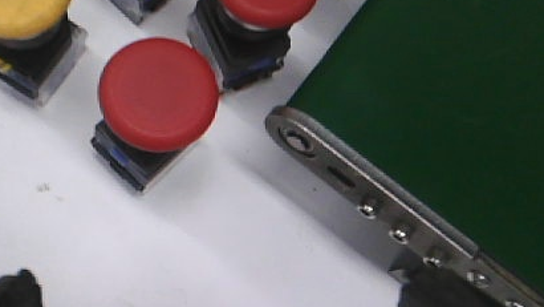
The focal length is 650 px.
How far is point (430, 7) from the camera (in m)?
0.240
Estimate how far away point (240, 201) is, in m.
0.281
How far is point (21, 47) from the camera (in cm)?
23.3
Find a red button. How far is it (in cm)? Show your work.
Pixel: (158, 92)
Edges: (100, 95), (218, 95)
Size in pixels = 218 − 100 = 118 px
Real size ≈ 3.8 cm
Depth = focal length × real size / size in pixels = 650 × 3.8 / 118 = 20.9 cm
